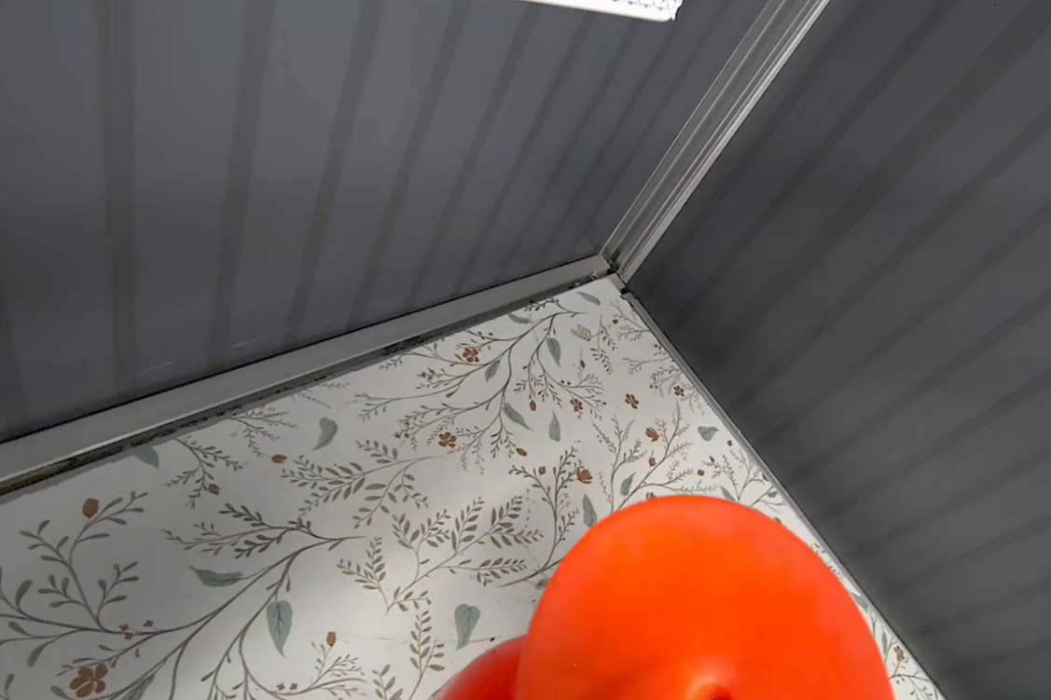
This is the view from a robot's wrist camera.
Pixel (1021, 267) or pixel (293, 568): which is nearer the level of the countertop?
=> It's pixel (293, 568).
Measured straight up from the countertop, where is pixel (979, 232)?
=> Its height is 0.291m.
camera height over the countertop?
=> It's 0.428m up.
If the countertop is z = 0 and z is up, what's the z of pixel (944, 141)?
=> Its height is 0.316m.
